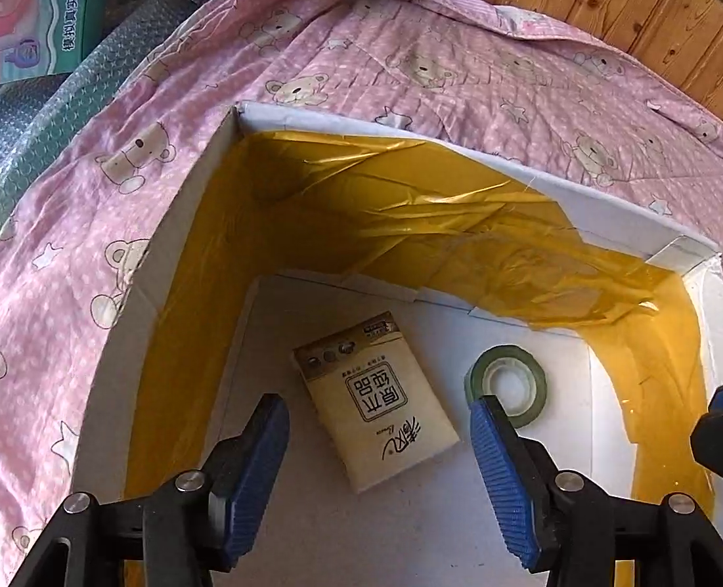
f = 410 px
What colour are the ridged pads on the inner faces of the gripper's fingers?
The ridged pads are blue.

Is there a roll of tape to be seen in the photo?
Yes, there is.

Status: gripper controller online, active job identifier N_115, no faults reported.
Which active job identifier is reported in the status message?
The active job identifier reported is N_115.

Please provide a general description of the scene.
An open white box, with shiny brownish-yellow tape along its inner sides, rests on a pink fabric printed with bears and stars. Inside the box are a small packet bearing Chinese characters and a green roll of tape, while the dark fingers of a gripper extend into view from the bottom. A wooden surface is visible in the upper right corner, and a green and pink package is partly visible in the upper left.

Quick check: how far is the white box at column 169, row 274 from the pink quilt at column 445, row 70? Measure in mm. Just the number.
327

